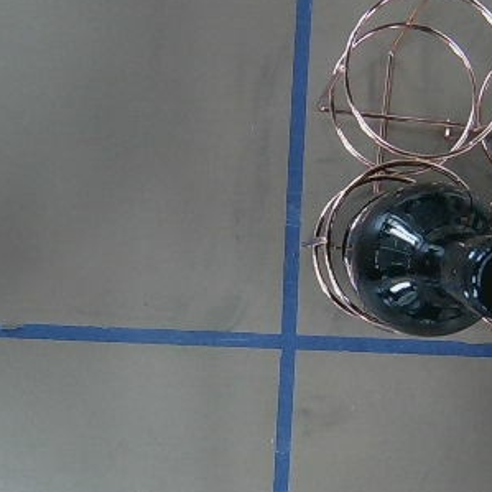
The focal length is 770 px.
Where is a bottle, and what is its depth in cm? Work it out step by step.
Position in the image: (433, 265)
Edge pixels: (424, 184), (463, 327)
Apparent span = √((463 - 424)² + (327 - 184)²) = 148 px
Physical span ≈ 6.7 cm
Distance from the camera = focal length · physical span / apparent span = 770 · 6.7 / 148 = 34.9 cm
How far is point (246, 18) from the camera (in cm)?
49.0
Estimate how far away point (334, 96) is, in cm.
49.7
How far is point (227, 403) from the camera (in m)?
0.507
